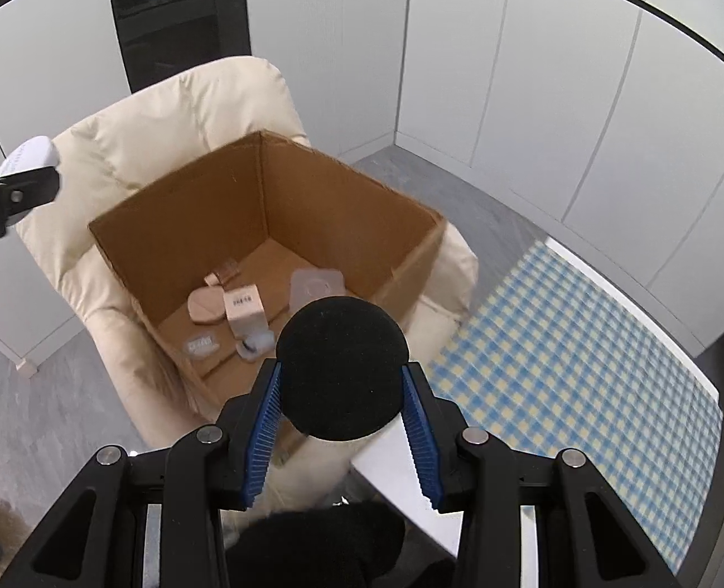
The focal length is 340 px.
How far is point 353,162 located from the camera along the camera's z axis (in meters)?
1.50

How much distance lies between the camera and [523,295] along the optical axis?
20.16 inches

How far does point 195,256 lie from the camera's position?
0.47 m

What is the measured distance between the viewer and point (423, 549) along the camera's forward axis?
25.59 inches

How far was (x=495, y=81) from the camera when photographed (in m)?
1.07

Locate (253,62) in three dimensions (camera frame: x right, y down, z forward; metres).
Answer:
(-0.182, -0.401, 0.480)

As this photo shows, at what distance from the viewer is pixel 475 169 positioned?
54.96 inches

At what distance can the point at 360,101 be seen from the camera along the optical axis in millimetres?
1281

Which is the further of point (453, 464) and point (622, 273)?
point (622, 273)

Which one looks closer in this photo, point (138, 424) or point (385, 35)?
point (138, 424)

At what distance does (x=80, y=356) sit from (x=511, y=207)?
69.03 inches

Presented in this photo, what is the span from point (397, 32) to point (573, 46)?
733mm

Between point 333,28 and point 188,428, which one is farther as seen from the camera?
point 333,28

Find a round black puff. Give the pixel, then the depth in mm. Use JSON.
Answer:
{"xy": [342, 368], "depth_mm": 119}

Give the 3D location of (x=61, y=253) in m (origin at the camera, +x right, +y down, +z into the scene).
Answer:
(-0.393, -0.050, 0.323)

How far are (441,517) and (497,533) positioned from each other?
0.35m

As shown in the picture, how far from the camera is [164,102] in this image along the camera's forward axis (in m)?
0.41

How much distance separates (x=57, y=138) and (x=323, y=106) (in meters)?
1.02
